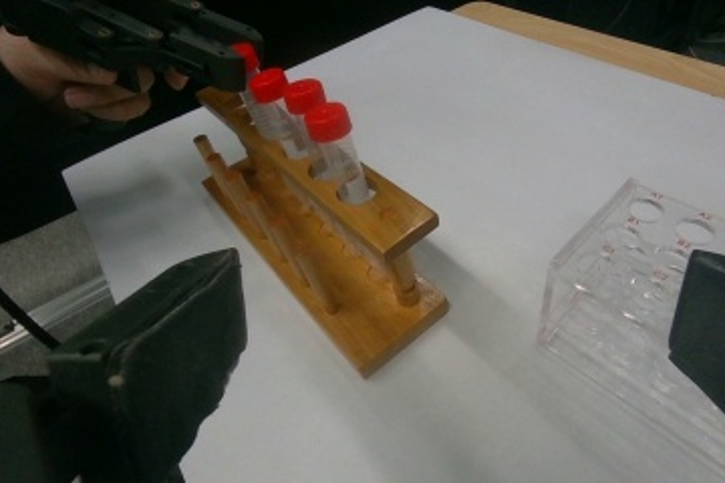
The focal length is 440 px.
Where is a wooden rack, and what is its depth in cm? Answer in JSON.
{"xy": [333, 246], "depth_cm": 30.7}
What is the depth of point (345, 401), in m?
0.246
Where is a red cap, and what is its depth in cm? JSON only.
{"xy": [329, 119], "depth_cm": 19.9}
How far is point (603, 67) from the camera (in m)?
0.455
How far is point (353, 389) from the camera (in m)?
0.249
